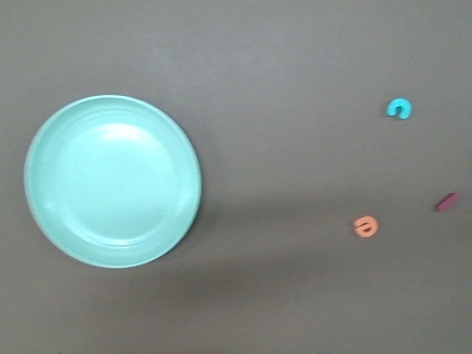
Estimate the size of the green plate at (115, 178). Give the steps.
True size ≈ 19.9 cm
Edge pixels: (24, 181), (200, 181)
Size in the image = 200 − 24 = 176 px
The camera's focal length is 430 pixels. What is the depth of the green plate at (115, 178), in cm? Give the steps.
Depth = focal length × true size ÷ size in the image = 430 × 19.9 ÷ 176 = 48.6 cm
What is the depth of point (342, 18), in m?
0.474
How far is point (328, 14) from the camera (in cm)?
47.4
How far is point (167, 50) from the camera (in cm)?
48.2
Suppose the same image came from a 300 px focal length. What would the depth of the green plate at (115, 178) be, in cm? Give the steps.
Depth = focal length × true size ÷ size in the image = 300 × 19.9 ÷ 176 = 33.9 cm
